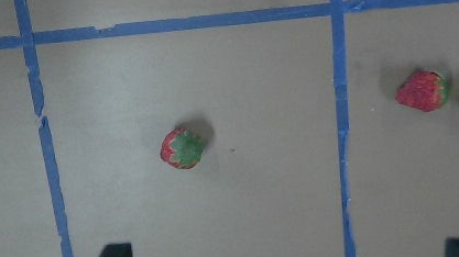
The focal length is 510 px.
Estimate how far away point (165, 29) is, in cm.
40.1
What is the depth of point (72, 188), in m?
0.428
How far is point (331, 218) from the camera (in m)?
0.436
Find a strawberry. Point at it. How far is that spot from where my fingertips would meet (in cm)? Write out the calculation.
Where the fingertips would meet: pixel (285, 252), depth ≈ 16.0 cm
Strawberry: pixel (425, 89), depth ≈ 38.7 cm
Ahead = object depth − fingertip depth = 38.7 − 16.0 = 22.7 cm
Right of the fingertips ≈ 12.3 cm
Down from the fingertips ≈ -4.2 cm
Total distance = √(ahead² + right² + down²) = √(22.7² + 12.3² + (-4.2)²) = 26.2 cm
